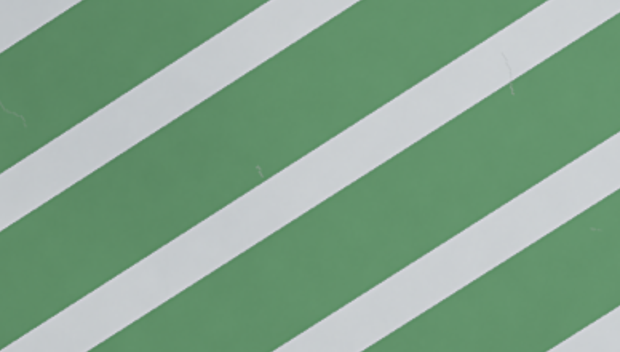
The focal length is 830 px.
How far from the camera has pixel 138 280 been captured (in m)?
0.203

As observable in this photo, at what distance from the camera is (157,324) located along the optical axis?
0.203 m

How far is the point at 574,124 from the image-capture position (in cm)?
19.2

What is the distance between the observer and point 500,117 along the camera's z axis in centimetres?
19.4

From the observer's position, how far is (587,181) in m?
0.191
